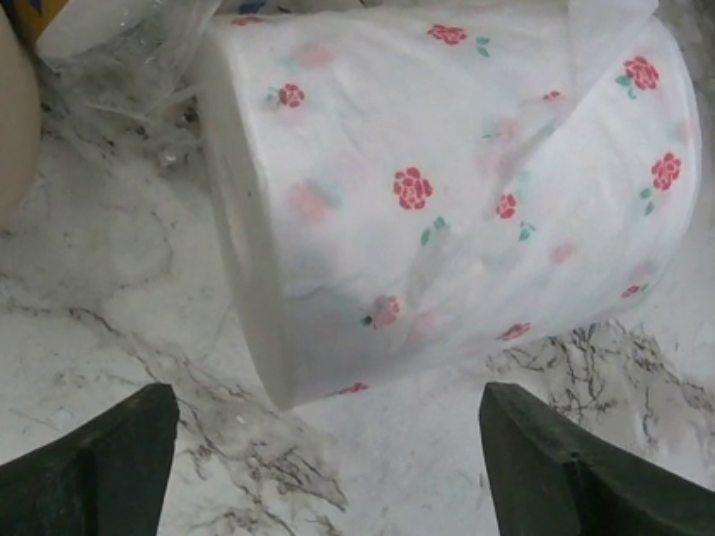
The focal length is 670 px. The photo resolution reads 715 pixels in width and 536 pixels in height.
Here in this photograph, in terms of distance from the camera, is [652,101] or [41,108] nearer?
[652,101]

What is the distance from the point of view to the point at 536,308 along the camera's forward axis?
7.03 inches

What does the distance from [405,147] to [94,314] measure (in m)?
0.137

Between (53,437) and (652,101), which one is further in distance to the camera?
(53,437)

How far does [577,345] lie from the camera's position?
303 mm

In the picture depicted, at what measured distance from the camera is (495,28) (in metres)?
0.167

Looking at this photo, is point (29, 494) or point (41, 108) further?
point (41, 108)

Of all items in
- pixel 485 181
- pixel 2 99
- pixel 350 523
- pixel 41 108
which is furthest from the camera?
pixel 350 523

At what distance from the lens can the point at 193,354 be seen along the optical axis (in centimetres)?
24.5

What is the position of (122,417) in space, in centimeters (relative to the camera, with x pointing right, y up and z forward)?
(-4.1, -2.6, 11.6)

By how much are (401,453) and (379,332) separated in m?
0.136

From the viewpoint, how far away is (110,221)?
228 mm

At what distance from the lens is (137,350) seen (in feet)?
0.781

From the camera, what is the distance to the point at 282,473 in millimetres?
265

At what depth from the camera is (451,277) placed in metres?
0.161

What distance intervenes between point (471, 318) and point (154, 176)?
0.403 feet

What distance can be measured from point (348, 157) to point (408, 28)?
0.134ft

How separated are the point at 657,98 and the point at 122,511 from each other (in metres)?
0.151

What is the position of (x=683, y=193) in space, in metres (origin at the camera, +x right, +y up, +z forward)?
(0.084, 0.019, 0.175)

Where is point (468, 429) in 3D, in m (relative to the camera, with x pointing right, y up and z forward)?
(0.049, -0.071, 0.291)

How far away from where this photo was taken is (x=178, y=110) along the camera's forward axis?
0.230 m

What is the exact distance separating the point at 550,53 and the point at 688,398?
0.237 metres

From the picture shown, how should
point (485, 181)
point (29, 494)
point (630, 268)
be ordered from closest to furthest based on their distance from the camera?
point (29, 494), point (485, 181), point (630, 268)
